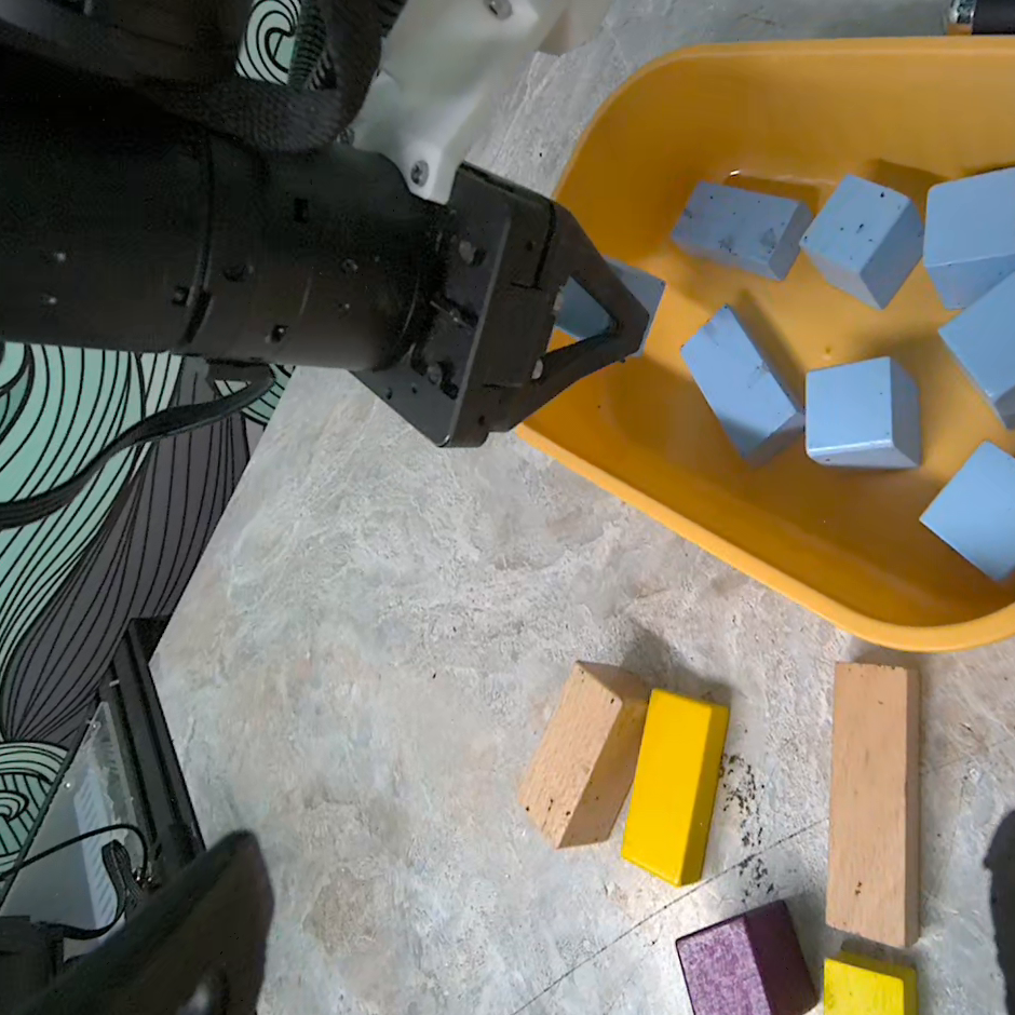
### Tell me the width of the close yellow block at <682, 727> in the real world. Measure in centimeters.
3.0 cm

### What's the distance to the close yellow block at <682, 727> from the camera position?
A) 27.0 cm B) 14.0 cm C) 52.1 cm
A) 27.0 cm

